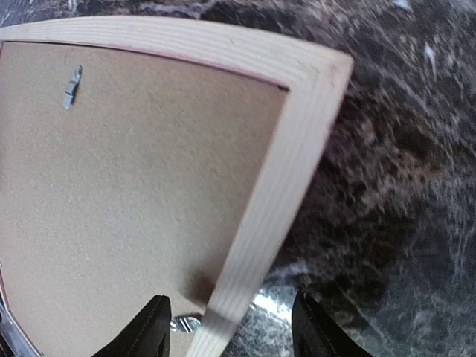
In gripper-forward terms, how far away is the small metal clip at (70, 93) from the tips (cm)? Use a full sentence.
Answer:
Moving straight along its axis, the tool tip reaches the level of the small metal clip at (70, 93) after 6.1 centimetres.
Lateral shift needed to align the end effector with the small metal clip at (70, 93) (cm)? Use a full sentence.
Answer:
The sideways correction needed to align the end effector with the small metal clip at (70, 93) is 8.8 centimetres left.
How much up-down offset separates the small metal clip at (70, 93) from the TCP's approach line in the tool frame (cm)? Use a full sentence.
Answer:
In the tool frame, the small metal clip at (70, 93)'s up/down displacement from the approach line is 8.0 centimetres up.
